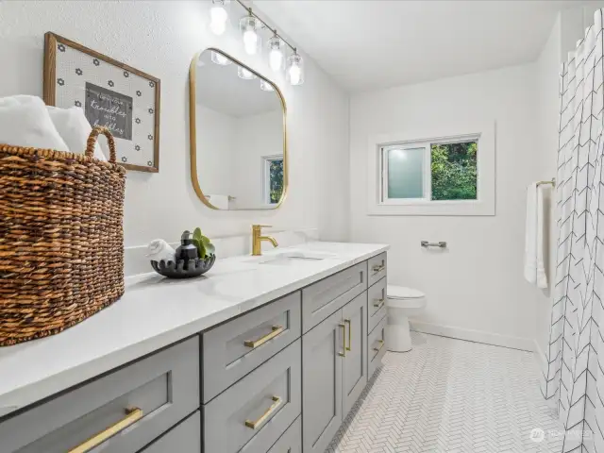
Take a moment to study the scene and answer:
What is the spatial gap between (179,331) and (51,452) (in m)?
0.24

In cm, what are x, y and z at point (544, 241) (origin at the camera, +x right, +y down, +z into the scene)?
(164, 10, 226)

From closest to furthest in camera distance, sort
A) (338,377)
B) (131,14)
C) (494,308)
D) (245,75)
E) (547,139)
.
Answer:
(131,14)
(338,377)
(245,75)
(547,139)
(494,308)

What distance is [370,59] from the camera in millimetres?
2615

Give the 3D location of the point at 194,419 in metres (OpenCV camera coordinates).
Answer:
(-0.23, 0.41, 0.71)

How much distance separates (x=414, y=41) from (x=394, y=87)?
31.8 inches

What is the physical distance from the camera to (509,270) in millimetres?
2719

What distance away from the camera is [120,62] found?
1.21 metres

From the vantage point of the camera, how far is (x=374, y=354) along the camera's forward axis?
2014 millimetres

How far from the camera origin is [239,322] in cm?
85

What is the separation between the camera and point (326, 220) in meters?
2.80

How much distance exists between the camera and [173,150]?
1.45 meters

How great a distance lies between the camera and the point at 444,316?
2979 millimetres

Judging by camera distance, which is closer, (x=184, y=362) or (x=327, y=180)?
(x=184, y=362)

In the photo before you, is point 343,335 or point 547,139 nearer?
point 343,335

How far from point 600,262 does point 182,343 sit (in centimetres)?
155

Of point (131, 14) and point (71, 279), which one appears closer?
point (71, 279)

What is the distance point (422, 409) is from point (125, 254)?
1.73 m

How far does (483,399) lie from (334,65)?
257 cm

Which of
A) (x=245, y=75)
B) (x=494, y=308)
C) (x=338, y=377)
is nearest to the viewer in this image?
(x=338, y=377)

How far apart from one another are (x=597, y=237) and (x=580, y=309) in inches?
14.5

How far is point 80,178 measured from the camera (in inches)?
26.1

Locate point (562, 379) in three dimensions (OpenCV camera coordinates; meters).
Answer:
(1.31, 0.78, 1.69)
